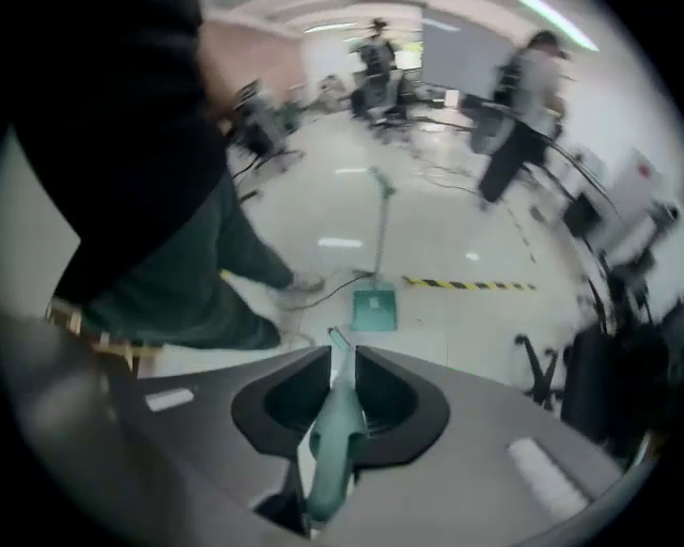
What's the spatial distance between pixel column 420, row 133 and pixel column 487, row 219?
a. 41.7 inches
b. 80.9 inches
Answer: b
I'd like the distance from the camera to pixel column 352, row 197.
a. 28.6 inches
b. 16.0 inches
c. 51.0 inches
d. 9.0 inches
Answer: c
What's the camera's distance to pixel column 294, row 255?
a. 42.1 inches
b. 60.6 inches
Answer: a
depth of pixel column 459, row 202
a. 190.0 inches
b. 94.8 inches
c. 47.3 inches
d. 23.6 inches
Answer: c
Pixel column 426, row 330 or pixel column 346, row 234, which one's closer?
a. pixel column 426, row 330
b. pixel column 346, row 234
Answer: a
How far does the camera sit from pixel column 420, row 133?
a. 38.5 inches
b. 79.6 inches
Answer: b
